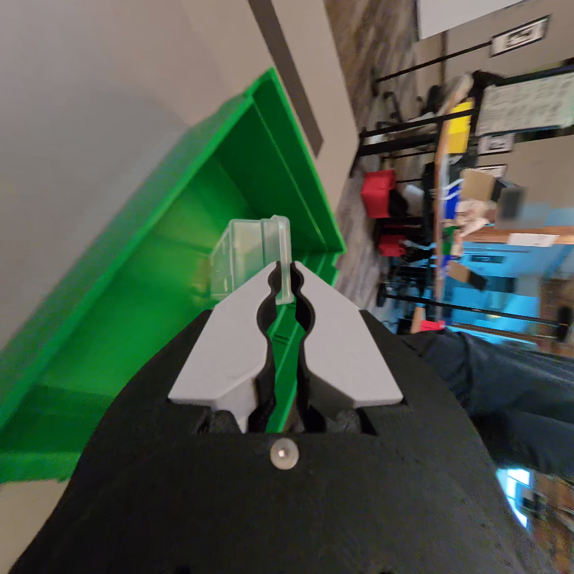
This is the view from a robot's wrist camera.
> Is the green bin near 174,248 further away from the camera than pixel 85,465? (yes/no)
yes
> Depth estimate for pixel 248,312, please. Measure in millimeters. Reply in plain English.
Pixel 248,312 is at a depth of 93 millimeters.
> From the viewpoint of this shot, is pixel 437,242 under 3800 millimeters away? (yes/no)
yes
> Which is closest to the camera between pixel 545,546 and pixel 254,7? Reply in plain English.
Pixel 545,546 and pixel 254,7 differ in depth, and the closer of them is pixel 254,7.
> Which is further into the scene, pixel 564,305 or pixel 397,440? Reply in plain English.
Of pixel 564,305 and pixel 397,440, the one with the larger depth is pixel 564,305.
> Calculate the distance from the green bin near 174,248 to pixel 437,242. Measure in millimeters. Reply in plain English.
The segment joining the green bin near 174,248 and pixel 437,242 has a length of 2743 millimeters.
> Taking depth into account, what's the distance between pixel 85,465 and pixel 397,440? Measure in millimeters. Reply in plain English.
The distance of pixel 85,465 from pixel 397,440 is about 68 millimeters.
